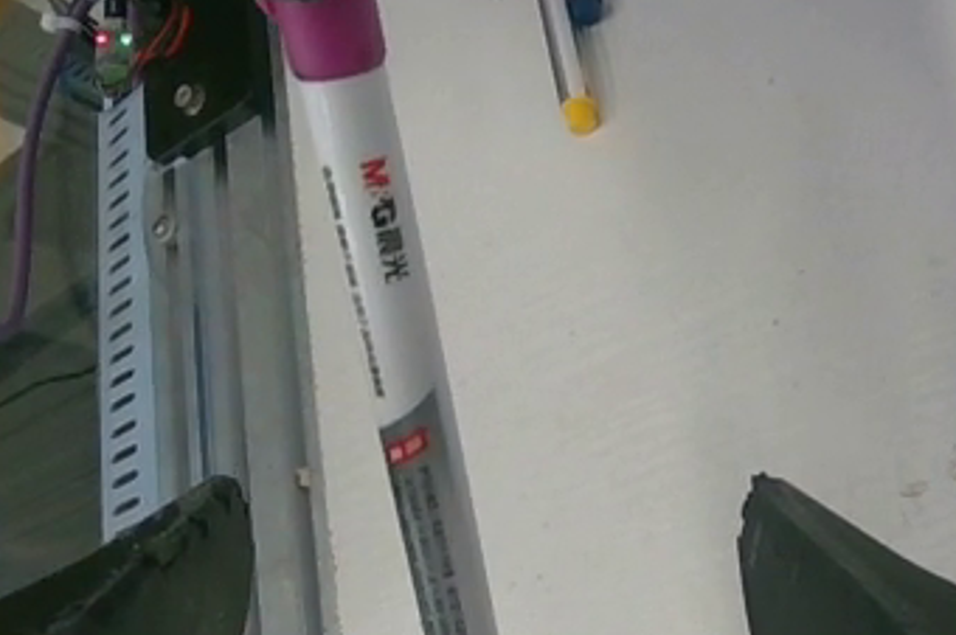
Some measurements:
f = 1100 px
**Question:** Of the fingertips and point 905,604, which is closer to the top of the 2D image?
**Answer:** The fingertips

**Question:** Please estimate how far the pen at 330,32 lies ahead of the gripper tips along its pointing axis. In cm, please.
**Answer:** 2

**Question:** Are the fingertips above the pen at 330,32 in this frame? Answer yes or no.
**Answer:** No

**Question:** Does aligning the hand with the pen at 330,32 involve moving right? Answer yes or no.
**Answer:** No

